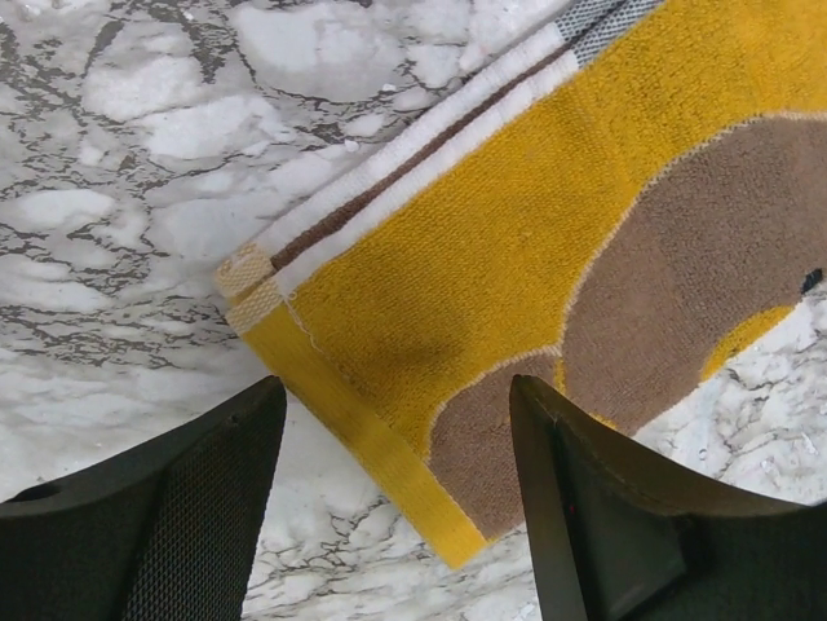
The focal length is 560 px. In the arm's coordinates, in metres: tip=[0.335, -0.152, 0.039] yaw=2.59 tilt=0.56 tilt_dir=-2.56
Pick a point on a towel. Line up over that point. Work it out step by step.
Towel: pixel (602, 216)
Where the gripper would land: (380, 354)
Error right in the picture: about 0.068 m
Error up in the picture: about 0.038 m
Picture right, in the arm's axes = (cos(yaw), sin(yaw)) = (cos(2.59), sin(2.59)) = (-0.852, 0.524)
Picture up, in the arm's axes = (-sin(yaw), cos(yaw)) = (-0.524, -0.852)
Move = error right * picture right + error up * picture up = 0.068 * (-0.852, 0.524) + 0.038 * (-0.524, -0.852) = (-0.078, 0.003) m
Target = tip + move = (0.335, -0.152) + (-0.078, 0.003) = (0.257, -0.149) m
Distance to move = sqrt((-0.078)^2 + 0.003^2) = 0.078 m
Lined up already (within 0.02 m)? 0.078 >= 0.02, so no
